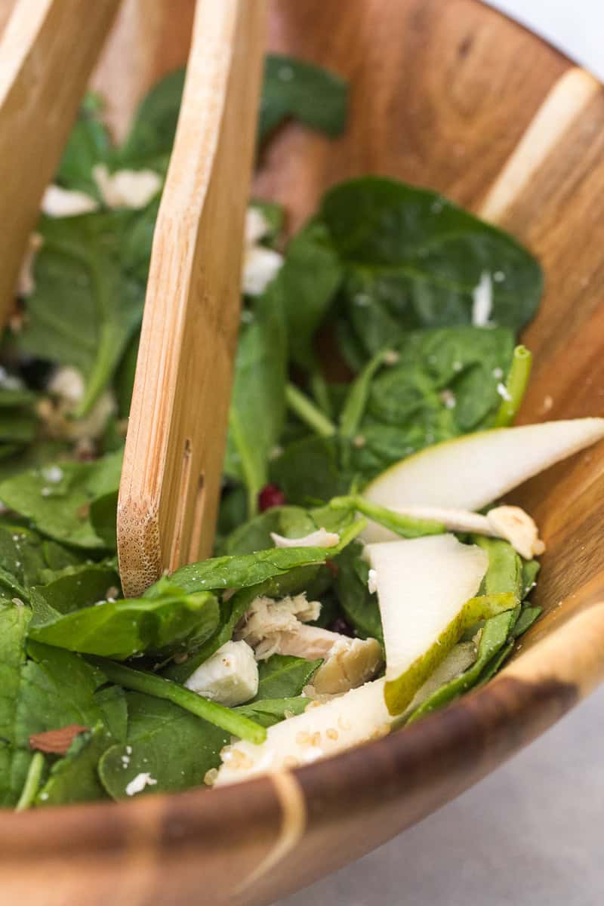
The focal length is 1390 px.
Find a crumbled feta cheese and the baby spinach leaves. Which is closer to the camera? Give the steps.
Crumbled feta cheese: at (227, 675), depth ≈ 29.7 cm
Baby spinach leaves: at (422, 260), depth ≈ 42.9 cm
Comparison: 29.7 < 42.9
Answer: crumbled feta cheese
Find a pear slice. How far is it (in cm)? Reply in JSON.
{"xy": [426, 605], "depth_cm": 30.8}
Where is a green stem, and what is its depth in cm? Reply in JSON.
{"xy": [182, 698], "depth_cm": 29.5}
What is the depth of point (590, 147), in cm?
38.3
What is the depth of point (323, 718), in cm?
28.9
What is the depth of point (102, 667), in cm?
30.1
